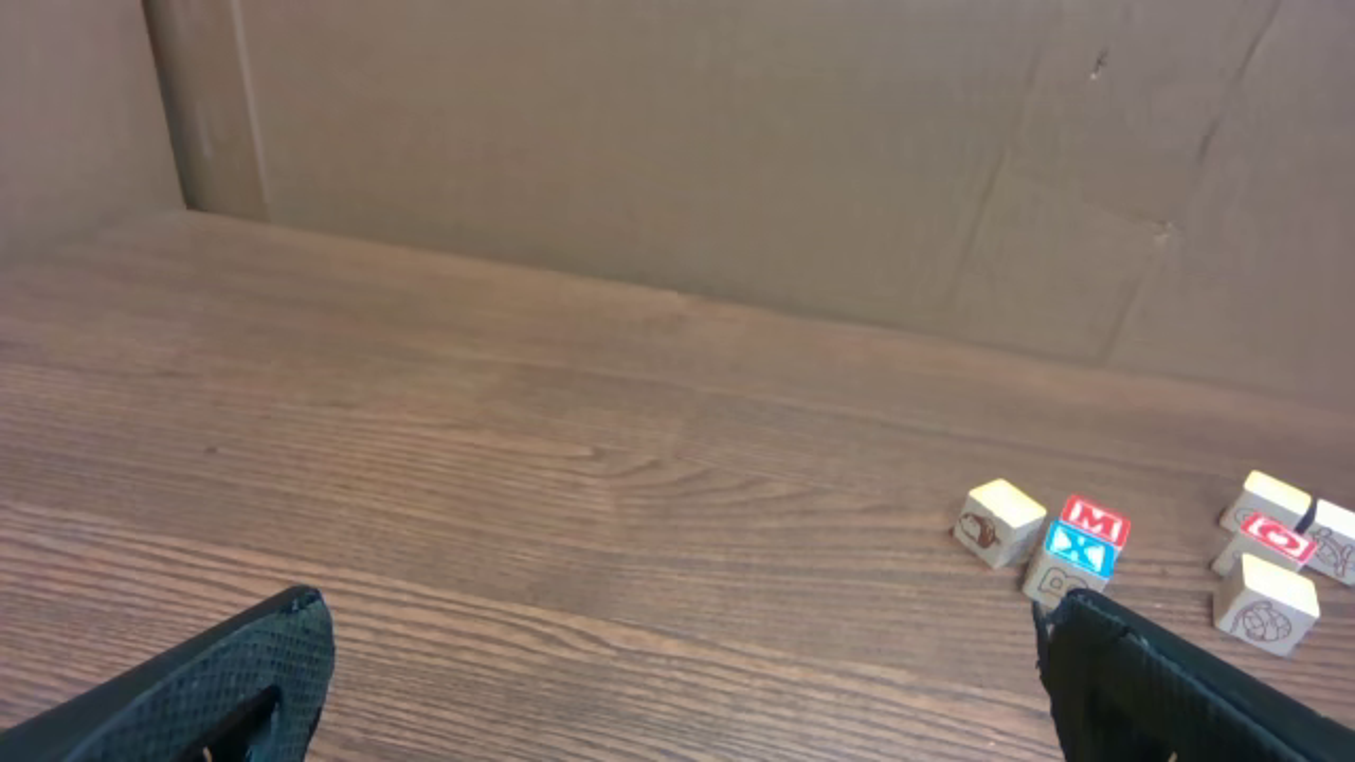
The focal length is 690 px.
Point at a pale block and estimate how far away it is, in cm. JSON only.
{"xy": [1267, 612], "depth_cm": 32.4}
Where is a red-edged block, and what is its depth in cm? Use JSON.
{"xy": [1089, 517], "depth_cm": 35.4}
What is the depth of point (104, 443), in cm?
35.2
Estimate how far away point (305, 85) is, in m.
0.607
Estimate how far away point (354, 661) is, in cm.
26.5
